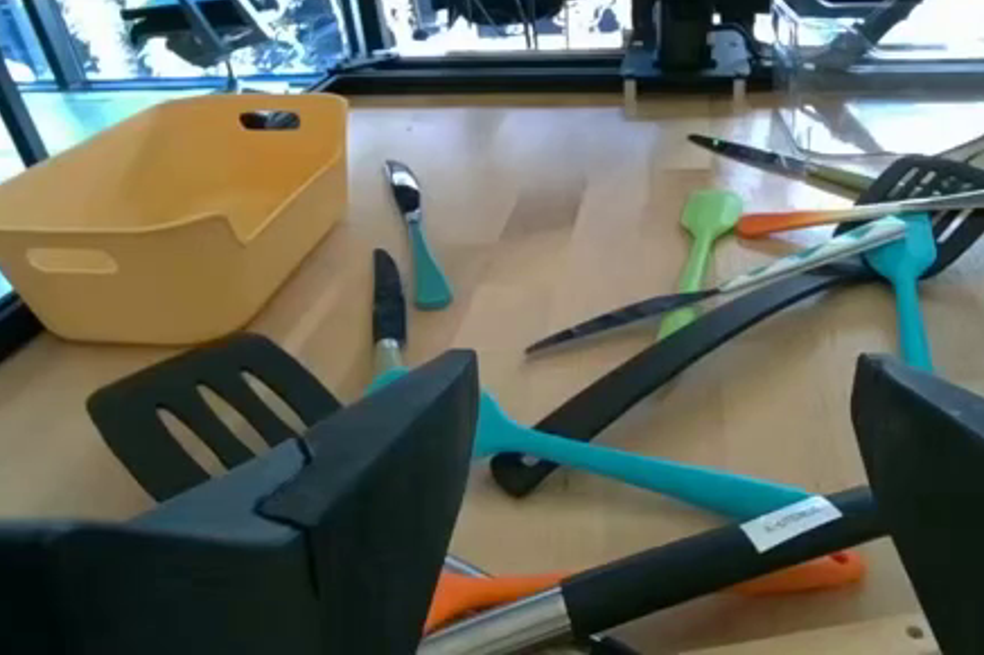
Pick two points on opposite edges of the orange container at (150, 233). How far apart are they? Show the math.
Actual span ≈ 20.9 cm
Edge pixels: (27, 301), (344, 143)
Apparent span = √((344 − 27)² + (301 − 143)²) = 354 px
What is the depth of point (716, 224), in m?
0.475
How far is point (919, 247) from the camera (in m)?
0.409
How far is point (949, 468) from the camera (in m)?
0.082
